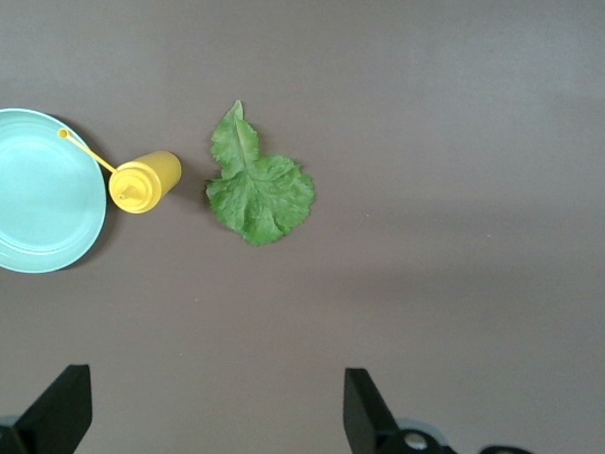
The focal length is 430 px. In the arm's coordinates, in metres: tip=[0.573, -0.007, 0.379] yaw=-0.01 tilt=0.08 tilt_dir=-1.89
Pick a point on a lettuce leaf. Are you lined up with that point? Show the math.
Lettuce leaf: pixel (258, 190)
Going straight down, the gripper lands at: (245, 210)
Gap right in the image ~ 0.016 m
Gap up in the image ~ 0.023 m
Image right, in the arm's axes = (cos(yaw), sin(yaw)) = (cos(-0.01), sin(-0.01)) = (1.000, -0.010)
Image up, in the arm's axes = (-sin(yaw), cos(yaw)) = (0.010, 1.000)
Move = gap right * image right + gap up * image up = 0.016 * (1.000, -0.010) + 0.023 * (0.010, 1.000) = (0.016, 0.023) m
New position = tip + move = (0.573, -0.007) + (0.016, 0.023) = (0.589, 0.016) m
Distance to move = sqrt(0.016**2 + 0.023**2) = 0.028 m
Lined up (within 0.02 m)? 0.028 >= 0.02, so no
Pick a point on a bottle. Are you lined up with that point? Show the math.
Bottle: pixel (143, 181)
Going straight down, the gripper lands at: (245, 210)
Gap right in the image ~ -0.087 m
Gap up in the image ~ 0.050 m
Image right, in the arm's axes = (cos(yaw), sin(yaw)) = (cos(-0.01), sin(-0.01)) = (1.000, -0.010)
Image up, in the arm's axes = (-sin(yaw), cos(yaw)) = (0.010, 1.000)
Move = gap right * image right + gap up * image up = -0.087 * (1.000, -0.010) + 0.050 * (0.010, 1.000) = (-0.086, 0.051) m
New position = tip + move = (0.573, -0.007) + (-0.086, 0.051) = (0.487, 0.044) m
Distance to move = sqrt((-0.086)**2 + 0.051**2) = 0.100 m
Lined up (within 0.02 m)? 0.100 >= 0.02, so no
